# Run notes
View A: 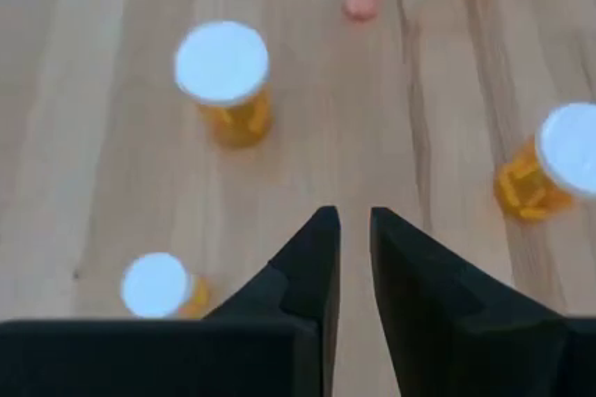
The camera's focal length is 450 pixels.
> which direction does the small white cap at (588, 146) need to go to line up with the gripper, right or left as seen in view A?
left
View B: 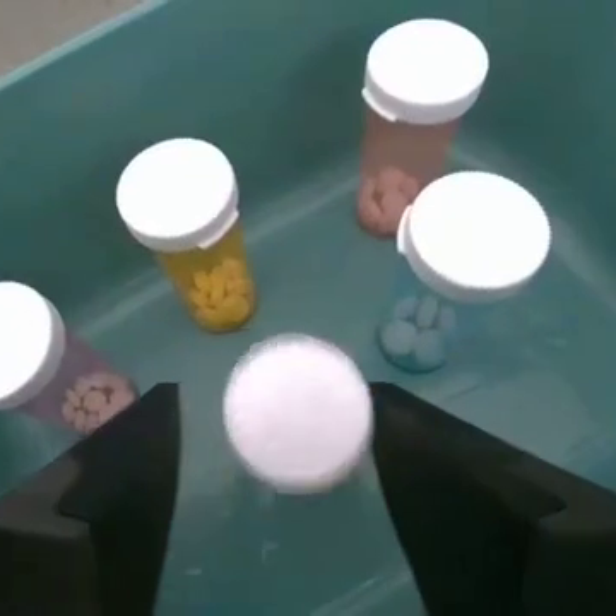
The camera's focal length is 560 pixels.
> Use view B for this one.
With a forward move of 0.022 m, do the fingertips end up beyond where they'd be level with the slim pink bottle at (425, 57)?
no
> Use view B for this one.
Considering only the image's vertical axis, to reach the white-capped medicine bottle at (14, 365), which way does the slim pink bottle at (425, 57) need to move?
down
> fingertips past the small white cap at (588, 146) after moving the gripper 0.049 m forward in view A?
no
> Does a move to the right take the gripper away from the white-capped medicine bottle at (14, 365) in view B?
yes
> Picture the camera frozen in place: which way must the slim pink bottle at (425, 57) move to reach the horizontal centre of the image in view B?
left
